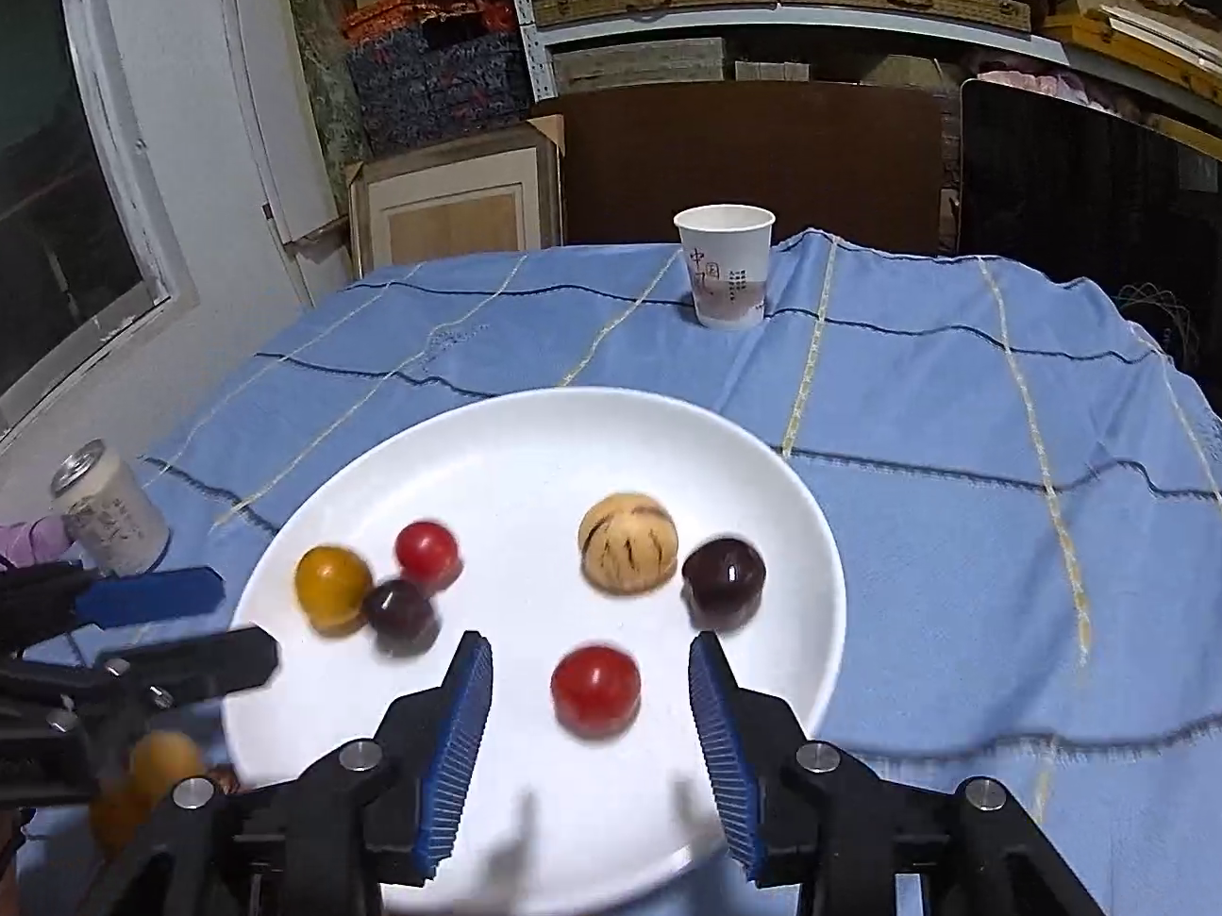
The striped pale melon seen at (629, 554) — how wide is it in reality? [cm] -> 4.1 centimetres, roughly.
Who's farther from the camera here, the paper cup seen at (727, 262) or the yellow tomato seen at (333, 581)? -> The more distant is the paper cup.
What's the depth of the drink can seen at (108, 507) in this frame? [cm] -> It's about 28.2 centimetres away.
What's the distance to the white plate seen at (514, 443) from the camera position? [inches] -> Roughly 12.2 inches.
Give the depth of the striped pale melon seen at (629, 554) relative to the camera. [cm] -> 22.6 centimetres, roughly.
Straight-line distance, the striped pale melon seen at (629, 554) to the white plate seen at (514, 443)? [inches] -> About 4.5 inches, straight-line.
